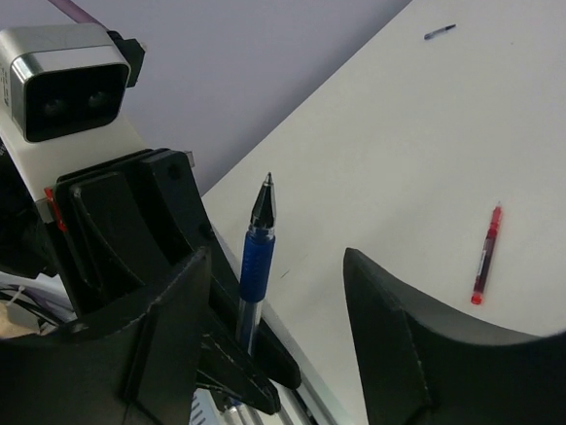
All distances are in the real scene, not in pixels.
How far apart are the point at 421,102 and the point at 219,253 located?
0.498 m

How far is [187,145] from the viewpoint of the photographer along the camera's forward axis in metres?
0.703

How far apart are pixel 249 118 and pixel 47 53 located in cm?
61.8

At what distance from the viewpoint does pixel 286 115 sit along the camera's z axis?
77.4 centimetres

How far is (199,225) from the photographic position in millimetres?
182

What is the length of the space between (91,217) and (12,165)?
8.7cm

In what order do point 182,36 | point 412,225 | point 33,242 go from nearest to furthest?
point 33,242, point 412,225, point 182,36

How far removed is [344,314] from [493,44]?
1.529ft

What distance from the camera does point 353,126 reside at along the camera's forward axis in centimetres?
62.3

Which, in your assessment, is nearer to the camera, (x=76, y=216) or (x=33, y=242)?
(x=76, y=216)

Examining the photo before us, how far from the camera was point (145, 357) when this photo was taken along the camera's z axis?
0.074 meters

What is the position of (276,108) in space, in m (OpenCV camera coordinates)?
(-0.013, -0.207, 0.756)

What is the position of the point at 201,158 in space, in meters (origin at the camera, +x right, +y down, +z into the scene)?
(-0.156, -0.105, 0.730)

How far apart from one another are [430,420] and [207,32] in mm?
663

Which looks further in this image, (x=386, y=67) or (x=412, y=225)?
(x=386, y=67)

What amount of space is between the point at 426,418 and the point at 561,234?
0.399 meters

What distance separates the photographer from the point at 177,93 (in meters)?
0.646

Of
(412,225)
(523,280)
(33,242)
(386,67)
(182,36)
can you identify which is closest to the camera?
(33,242)

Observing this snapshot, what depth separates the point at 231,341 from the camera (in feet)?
0.518

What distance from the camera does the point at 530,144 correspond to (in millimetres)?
448

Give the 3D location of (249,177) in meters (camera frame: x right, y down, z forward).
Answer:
(-0.061, -0.063, 0.689)

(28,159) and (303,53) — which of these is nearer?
(28,159)

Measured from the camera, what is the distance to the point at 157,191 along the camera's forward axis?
173 millimetres
